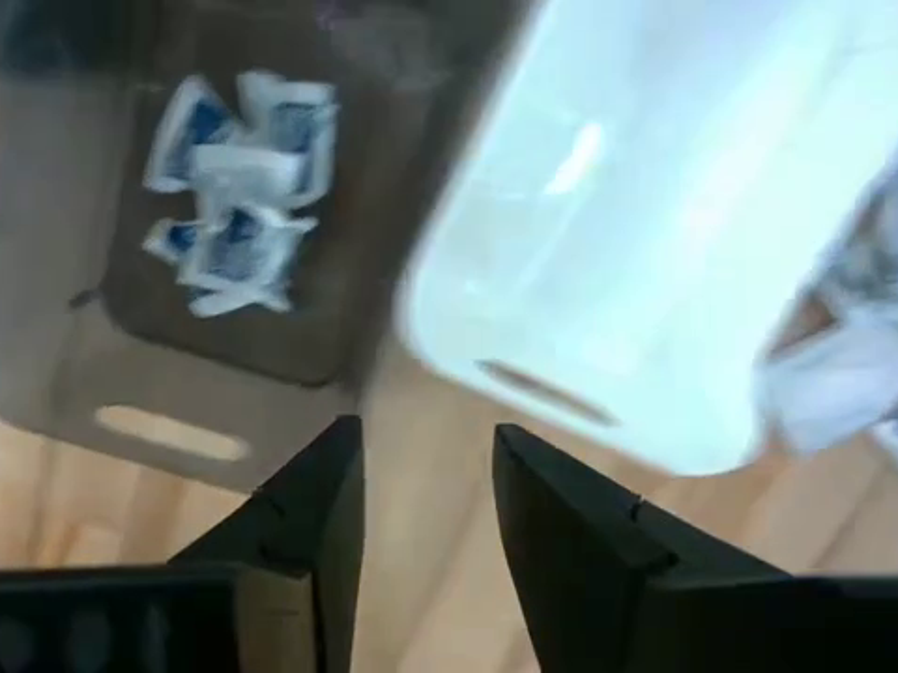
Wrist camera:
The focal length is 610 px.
Say whether the blue-printed packet near (236,264) is left of the gripper.
(A) Yes
(B) No
A
What is the projected distance from the fingertips to the blue-printed packet near (236,264) along the approach direction?
(A) 34 centimeters
(B) 17 centimeters
B
Distance, please: fingertips to the small white packet near (839,376).
(A) 19 centimeters
(B) 11 centimeters
(C) 33 centimeters
(D) 7 centimeters
C
